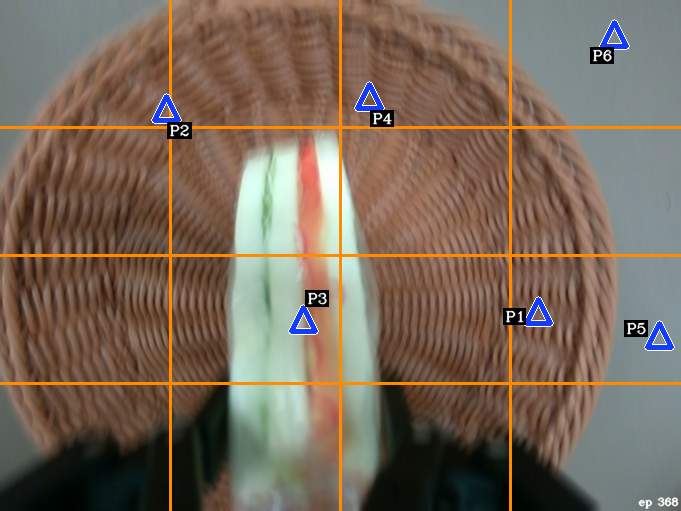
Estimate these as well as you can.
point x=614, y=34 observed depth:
8.8 inches
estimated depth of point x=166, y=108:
7.9 inches
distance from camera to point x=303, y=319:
5.7 inches
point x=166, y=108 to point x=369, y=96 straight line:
4.0 inches
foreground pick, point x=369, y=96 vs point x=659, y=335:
point x=369, y=96
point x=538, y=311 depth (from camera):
8.3 inches
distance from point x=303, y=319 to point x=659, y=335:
9.2 inches
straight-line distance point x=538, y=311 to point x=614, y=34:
6.2 inches
